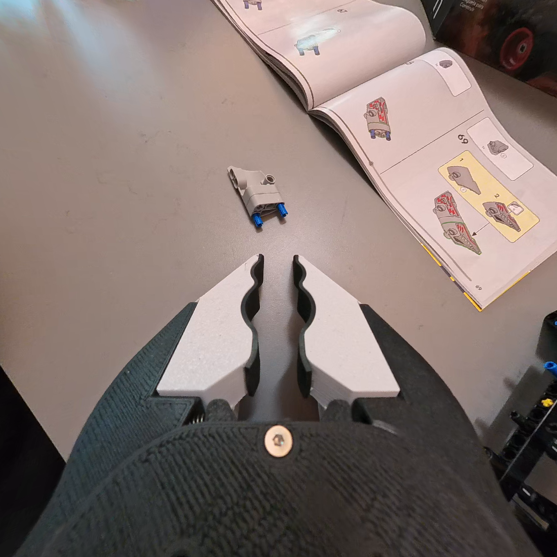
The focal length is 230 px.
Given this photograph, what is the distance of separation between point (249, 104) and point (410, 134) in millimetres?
130

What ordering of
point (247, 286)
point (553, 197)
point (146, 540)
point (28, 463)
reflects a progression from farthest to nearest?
point (553, 197) → point (28, 463) → point (247, 286) → point (146, 540)

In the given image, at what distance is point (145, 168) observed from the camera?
6.74 inches

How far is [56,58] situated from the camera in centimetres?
19.6

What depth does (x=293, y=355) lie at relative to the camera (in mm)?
140

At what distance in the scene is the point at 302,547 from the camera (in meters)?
0.04

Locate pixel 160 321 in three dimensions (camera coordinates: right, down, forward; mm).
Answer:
(-72, 26, 142)

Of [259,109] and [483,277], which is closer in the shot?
[483,277]

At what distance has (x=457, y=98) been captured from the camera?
0.19 metres

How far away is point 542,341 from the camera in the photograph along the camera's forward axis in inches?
5.81

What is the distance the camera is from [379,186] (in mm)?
171

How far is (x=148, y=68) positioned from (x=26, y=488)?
302 millimetres

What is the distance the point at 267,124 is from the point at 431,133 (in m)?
0.13

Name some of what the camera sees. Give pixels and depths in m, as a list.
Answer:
- dark box (497, 36): 0.198 m
- open instruction booklet (422, 144): 0.180 m
- black frame build (536, 437): 0.109 m

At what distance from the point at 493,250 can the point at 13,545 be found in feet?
1.09

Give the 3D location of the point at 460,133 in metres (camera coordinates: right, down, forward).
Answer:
(0.145, -0.115, 0.186)

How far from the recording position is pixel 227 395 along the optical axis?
0.225 ft

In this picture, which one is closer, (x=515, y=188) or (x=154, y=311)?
(x=154, y=311)
